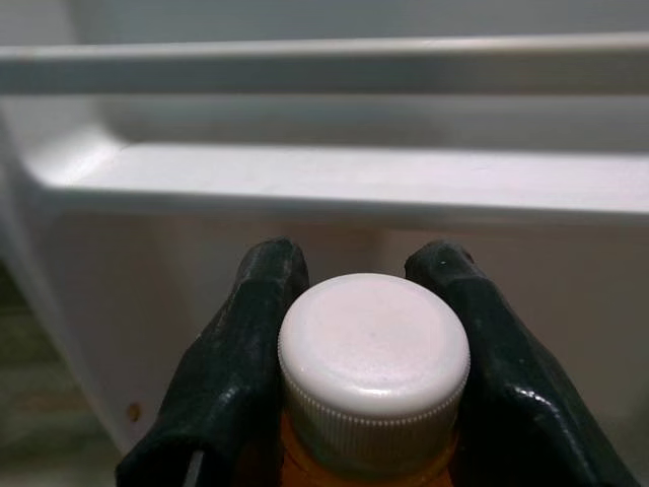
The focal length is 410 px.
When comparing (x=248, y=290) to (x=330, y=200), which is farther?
(x=330, y=200)

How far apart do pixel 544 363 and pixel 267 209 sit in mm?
90

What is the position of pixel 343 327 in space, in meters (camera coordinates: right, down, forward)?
(0.003, 0.014, 0.063)

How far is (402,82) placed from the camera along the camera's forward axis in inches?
4.20

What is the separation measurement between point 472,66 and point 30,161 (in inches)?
5.97

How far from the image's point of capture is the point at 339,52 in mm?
105

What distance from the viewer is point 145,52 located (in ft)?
0.385

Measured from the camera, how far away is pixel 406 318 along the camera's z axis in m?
0.065

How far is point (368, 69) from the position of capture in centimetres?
10.6

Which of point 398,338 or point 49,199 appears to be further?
point 49,199

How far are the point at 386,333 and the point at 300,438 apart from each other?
21 millimetres

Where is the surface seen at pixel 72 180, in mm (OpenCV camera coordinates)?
(-97, -22, 157)

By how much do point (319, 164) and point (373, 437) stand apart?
99 millimetres

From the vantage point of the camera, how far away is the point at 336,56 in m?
0.105

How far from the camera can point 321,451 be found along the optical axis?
60mm

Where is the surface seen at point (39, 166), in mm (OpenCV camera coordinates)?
(-106, -26, 151)

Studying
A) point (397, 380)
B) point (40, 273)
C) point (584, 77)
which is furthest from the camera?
point (40, 273)

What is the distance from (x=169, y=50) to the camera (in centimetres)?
11.6

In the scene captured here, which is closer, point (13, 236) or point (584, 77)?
point (584, 77)

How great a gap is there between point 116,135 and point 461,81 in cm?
13.9

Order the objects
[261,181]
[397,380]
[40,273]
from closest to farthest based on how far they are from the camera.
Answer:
1. [397,380]
2. [261,181]
3. [40,273]

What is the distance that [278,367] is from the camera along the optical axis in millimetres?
62
